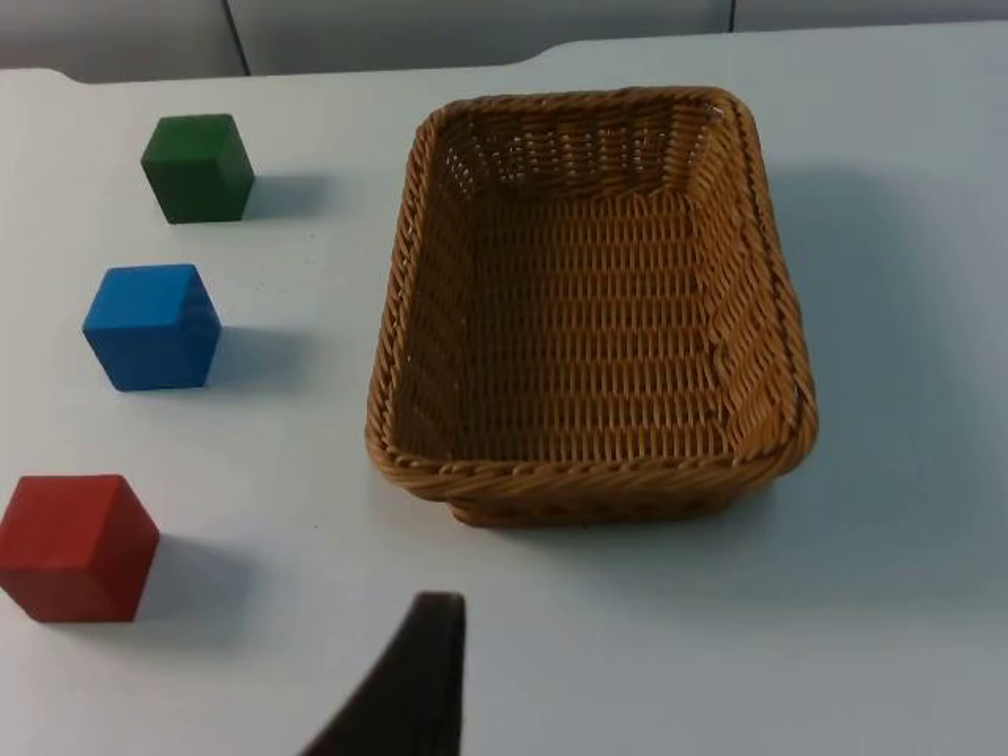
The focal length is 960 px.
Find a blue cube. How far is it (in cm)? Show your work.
Pixel: (150, 326)
Endpoints: (82, 331), (219, 324)
Span in the image = √((219 - 82)² + (331 - 324)²) = 137 px
Physical span ≈ 7.6 cm
Distance from the camera = focal length × physical span / span in the image = 960 × 7.6 / 137 = 53.3 cm
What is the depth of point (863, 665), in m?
0.40
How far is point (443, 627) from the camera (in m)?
0.10
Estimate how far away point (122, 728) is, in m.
0.41
